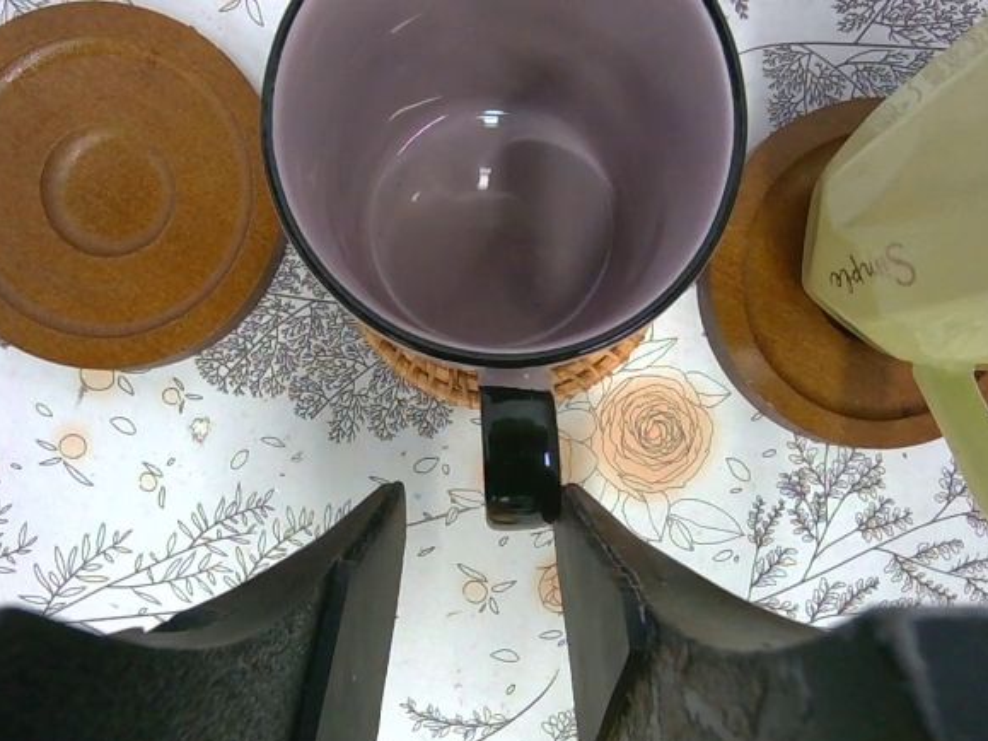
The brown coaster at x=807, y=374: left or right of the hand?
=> right
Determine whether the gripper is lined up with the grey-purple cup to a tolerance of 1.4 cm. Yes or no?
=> no
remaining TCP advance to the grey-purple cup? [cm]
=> 9.4
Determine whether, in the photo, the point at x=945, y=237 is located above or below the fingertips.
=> above
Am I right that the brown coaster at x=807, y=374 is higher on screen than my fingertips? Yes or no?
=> yes
